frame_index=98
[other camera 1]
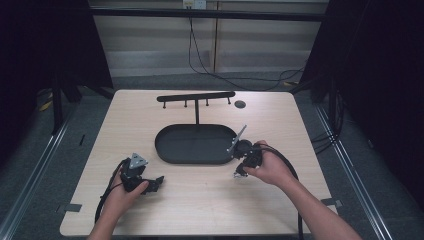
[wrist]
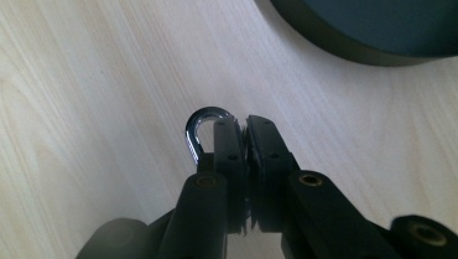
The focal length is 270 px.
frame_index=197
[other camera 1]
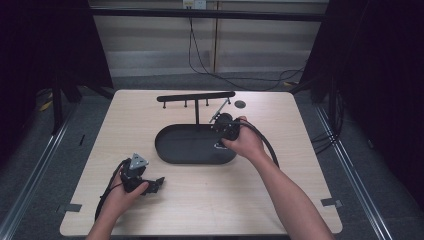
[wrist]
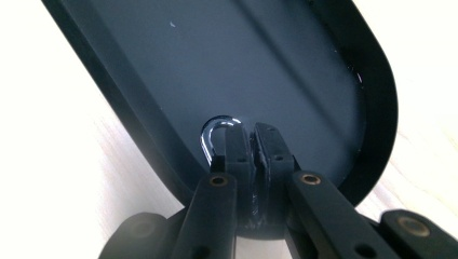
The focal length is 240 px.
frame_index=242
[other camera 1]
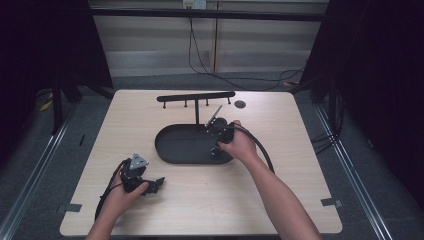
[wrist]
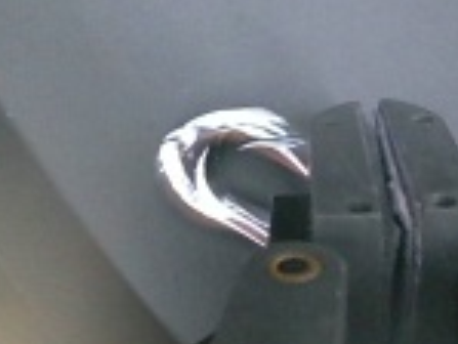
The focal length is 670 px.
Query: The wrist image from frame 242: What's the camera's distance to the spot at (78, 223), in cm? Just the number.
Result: 13.2
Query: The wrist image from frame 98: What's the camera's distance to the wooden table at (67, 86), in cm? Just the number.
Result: 14.3
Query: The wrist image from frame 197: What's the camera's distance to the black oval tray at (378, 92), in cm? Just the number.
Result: 15.7
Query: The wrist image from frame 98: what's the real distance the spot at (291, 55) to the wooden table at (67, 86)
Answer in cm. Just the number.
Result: 12.2
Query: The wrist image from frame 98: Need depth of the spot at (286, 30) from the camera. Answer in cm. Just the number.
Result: 14.1
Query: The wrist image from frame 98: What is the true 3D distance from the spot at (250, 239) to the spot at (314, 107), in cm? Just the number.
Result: 8.0
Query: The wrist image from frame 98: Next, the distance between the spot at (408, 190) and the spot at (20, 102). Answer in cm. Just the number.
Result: 21.8
